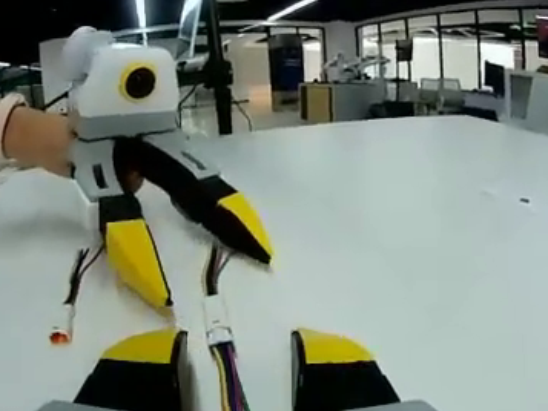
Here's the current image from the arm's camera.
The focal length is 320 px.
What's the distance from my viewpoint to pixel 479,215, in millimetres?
It's 238 millimetres away.
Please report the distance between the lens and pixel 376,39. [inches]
Somewhere near 219.7 inches.
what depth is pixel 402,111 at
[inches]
Roughly 179.7 inches from the viewpoint.
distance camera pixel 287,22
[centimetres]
Roughly 533.7 centimetres.
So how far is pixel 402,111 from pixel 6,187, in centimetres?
Somewhere around 503.2 centimetres.
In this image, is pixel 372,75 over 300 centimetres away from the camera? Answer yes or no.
Yes.
